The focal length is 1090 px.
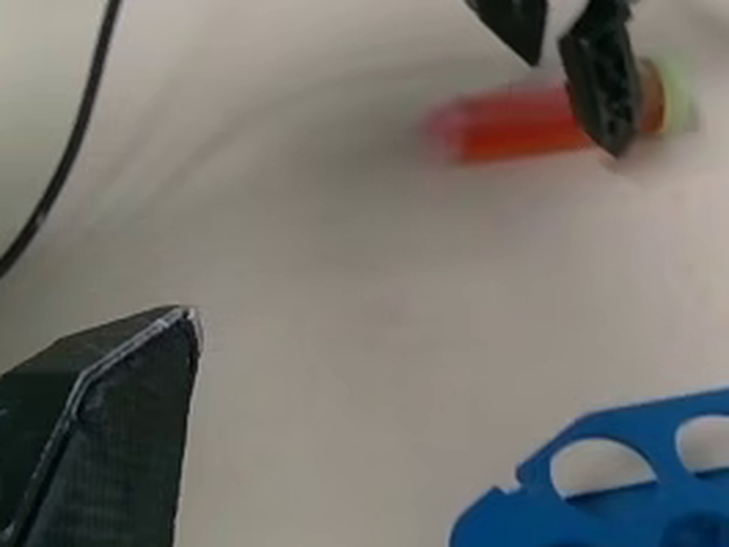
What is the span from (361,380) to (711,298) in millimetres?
132

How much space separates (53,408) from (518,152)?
0.38 meters

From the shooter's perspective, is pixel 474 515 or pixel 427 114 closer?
pixel 474 515

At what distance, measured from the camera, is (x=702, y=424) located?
302mm

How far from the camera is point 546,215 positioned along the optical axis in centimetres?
41.7

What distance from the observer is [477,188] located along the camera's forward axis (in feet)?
1.40

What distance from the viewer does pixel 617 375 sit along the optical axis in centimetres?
35.2

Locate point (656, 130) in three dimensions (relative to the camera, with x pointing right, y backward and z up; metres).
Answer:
(0.122, -0.449, 0.060)

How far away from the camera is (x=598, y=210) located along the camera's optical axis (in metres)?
0.42

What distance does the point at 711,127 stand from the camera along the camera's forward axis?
0.46m

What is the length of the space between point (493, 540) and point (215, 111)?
26.3 cm

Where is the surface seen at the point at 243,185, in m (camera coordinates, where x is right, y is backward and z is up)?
(-0.046, -0.423, 0.034)

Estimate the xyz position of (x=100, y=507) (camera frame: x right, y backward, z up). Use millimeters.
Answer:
(-18, -76, -16)

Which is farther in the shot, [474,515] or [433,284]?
[433,284]

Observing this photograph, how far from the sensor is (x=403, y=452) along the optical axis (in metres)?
0.33

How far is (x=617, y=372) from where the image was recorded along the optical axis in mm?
353

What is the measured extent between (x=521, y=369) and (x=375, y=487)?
0.224ft

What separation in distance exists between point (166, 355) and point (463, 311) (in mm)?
285

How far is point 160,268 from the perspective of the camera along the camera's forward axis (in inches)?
15.18

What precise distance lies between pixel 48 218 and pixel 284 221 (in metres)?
0.09
